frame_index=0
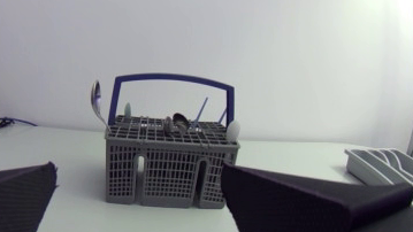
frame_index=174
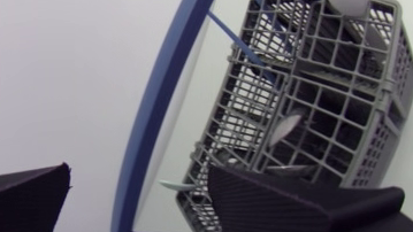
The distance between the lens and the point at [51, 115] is 0.397 meters.
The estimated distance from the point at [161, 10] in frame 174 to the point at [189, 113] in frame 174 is 0.200 meters.
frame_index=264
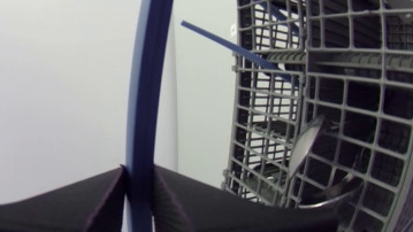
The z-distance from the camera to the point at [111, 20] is 0.585 meters.
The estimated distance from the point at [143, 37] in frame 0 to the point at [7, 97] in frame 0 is 0.487 meters.
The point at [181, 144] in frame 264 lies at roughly 0.628 meters from the camera.
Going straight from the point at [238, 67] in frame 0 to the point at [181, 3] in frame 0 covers 0.266 meters.
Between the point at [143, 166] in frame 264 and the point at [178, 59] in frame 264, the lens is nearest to the point at [143, 166] in frame 264.
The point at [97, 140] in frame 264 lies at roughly 0.570 meters from the camera.
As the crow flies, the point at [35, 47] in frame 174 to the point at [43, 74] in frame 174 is 0.048 meters.
